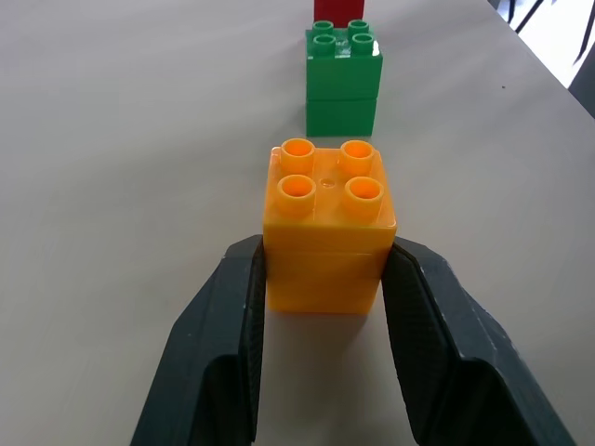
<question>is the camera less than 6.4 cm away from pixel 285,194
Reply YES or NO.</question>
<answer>NO</answer>
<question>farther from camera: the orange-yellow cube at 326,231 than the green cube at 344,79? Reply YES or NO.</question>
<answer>NO</answer>
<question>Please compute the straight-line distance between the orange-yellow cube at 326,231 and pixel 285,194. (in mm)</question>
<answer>13</answer>
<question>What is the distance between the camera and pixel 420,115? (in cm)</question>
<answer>17.5</answer>
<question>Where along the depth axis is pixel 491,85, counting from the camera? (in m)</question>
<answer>0.191</answer>
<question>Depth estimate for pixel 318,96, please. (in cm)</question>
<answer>15.8</answer>
